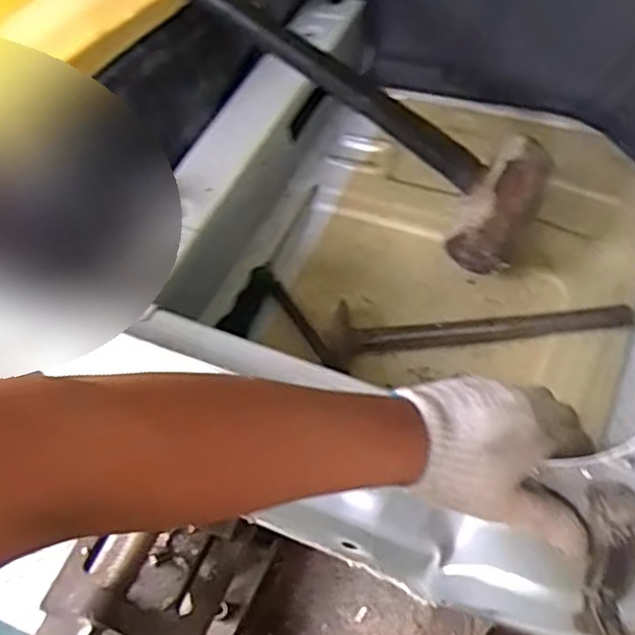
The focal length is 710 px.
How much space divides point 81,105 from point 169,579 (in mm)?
493

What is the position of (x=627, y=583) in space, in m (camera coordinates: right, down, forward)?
(0.181, 0.155, 0.397)

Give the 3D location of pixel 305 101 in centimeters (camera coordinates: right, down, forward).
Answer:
(-1.4, -25.7, 89.8)

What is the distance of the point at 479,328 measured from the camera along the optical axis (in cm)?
73.1

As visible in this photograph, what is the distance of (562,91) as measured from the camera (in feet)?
2.982

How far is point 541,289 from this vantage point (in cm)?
77.7

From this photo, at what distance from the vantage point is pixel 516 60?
927 millimetres

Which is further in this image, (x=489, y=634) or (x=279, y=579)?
(x=279, y=579)

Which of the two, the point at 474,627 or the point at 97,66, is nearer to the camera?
the point at 97,66

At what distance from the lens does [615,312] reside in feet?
2.349

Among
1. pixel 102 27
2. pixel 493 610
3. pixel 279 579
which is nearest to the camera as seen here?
pixel 493 610

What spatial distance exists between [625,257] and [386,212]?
10.77 inches

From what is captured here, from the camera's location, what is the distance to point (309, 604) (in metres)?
0.922

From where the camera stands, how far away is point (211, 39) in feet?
2.778

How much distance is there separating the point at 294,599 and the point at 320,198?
52.4cm

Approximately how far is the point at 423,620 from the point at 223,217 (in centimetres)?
57.2

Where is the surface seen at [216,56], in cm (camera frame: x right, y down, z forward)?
(-11.6, -29.5, 86.0)

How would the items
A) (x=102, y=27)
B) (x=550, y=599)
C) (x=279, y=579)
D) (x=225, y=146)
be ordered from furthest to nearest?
(x=279, y=579)
(x=225, y=146)
(x=102, y=27)
(x=550, y=599)

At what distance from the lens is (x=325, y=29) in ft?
3.139

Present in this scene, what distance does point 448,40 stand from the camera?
37.67 inches

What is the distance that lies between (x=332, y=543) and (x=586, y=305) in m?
0.371

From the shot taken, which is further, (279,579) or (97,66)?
(279,579)

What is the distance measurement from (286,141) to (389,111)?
0.148 metres
